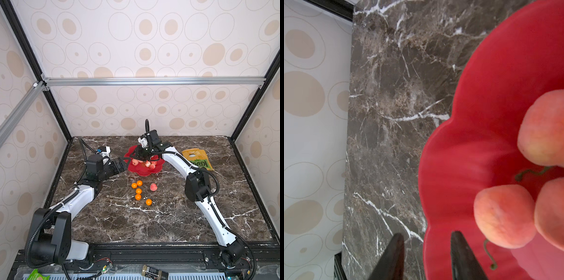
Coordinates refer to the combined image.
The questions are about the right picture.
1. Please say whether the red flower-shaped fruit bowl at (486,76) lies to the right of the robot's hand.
Yep
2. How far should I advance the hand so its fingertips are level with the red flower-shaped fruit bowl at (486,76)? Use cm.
5.3 cm
